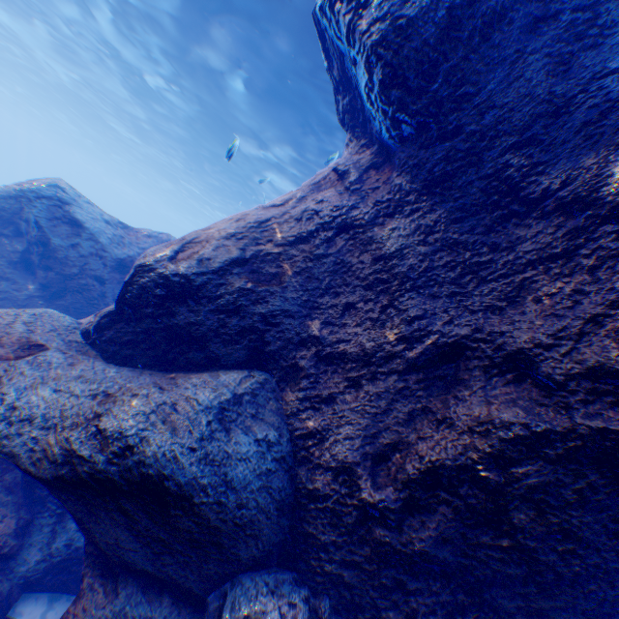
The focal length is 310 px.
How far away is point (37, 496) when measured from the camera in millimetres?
4336

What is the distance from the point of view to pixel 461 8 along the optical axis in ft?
9.59

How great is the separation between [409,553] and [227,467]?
1.83 meters

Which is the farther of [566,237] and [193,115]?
[193,115]

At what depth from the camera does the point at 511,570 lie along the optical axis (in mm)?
2588

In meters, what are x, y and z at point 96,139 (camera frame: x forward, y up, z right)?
(36.03, 19.76, -24.83)

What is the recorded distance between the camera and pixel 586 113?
2576 mm

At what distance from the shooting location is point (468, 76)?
121 inches

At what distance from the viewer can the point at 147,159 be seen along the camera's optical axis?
31.9 meters

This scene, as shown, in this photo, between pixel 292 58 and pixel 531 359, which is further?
pixel 292 58

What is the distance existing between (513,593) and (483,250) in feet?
10.1

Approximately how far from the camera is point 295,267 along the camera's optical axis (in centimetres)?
399

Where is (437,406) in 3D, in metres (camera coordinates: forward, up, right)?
(3.10, -0.97, 1.28)

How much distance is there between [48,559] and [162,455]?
10.8 ft

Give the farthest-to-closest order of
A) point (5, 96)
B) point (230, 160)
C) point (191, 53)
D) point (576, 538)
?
point (5, 96)
point (230, 160)
point (191, 53)
point (576, 538)

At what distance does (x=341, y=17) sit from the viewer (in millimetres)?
3312

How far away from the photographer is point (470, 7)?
2.90m

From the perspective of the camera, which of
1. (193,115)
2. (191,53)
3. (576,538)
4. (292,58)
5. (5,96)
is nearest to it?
(576,538)

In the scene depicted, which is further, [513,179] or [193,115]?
[193,115]

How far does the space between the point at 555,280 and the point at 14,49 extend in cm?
3690

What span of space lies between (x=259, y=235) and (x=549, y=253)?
3154 millimetres

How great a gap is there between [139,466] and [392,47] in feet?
15.1

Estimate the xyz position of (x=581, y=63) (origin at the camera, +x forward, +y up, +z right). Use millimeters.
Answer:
(2732, 2173, 2404)
